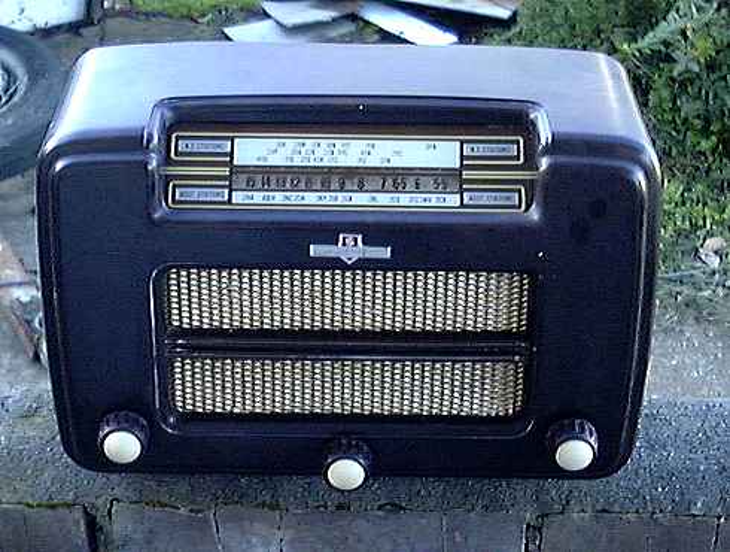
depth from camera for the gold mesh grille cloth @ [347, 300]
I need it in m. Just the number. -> 1.199
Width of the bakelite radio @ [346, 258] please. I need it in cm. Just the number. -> 34.1
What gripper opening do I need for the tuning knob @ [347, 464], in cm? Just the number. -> 2.5
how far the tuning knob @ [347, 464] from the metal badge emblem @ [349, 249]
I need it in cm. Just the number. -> 14.0
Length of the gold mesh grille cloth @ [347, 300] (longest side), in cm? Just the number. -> 20.1
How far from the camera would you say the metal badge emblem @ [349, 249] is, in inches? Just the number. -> 45.9
